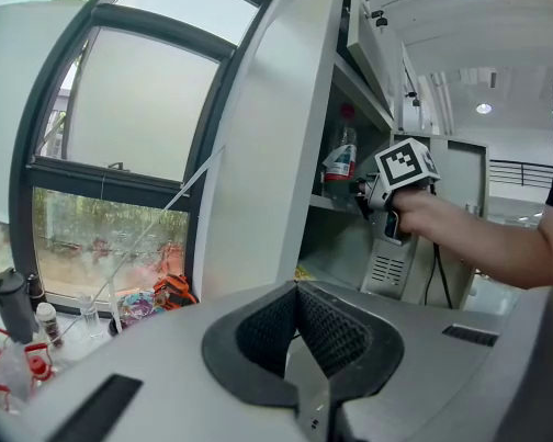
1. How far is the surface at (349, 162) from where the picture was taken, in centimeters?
32.0 cm from the camera.
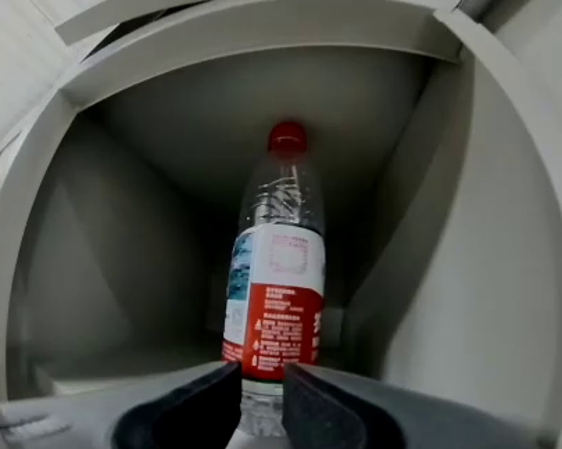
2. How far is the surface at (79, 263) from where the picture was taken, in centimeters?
14.1 cm from the camera.
